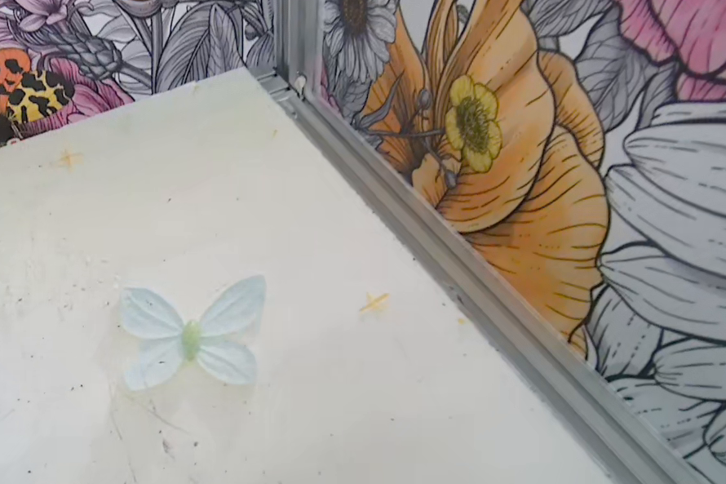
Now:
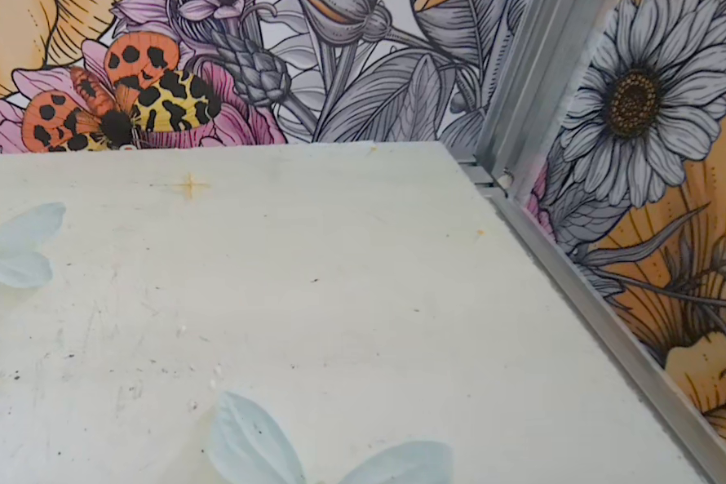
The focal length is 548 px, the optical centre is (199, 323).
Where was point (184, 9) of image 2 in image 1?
[23, 24]
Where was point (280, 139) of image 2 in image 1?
[127, 99]
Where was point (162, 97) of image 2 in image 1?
[27, 94]
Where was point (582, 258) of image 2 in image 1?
[358, 124]
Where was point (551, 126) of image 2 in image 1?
[317, 32]
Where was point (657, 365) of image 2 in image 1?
[408, 184]
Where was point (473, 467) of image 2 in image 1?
[278, 282]
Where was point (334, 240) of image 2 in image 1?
[178, 167]
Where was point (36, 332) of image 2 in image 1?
out of view
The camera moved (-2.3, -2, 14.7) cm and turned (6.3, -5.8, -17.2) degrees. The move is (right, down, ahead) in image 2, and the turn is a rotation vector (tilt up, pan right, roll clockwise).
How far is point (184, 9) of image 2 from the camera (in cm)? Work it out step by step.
In image 1: (23, 24)
Lens distortion: small, but non-square pixels can throw off triangulation
Estimated depth ≈ 38.1 cm
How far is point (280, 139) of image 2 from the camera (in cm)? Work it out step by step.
In image 1: (127, 99)
Lens distortion: small, but non-square pixels can throw off triangulation
Estimated depth ≈ 45.2 cm
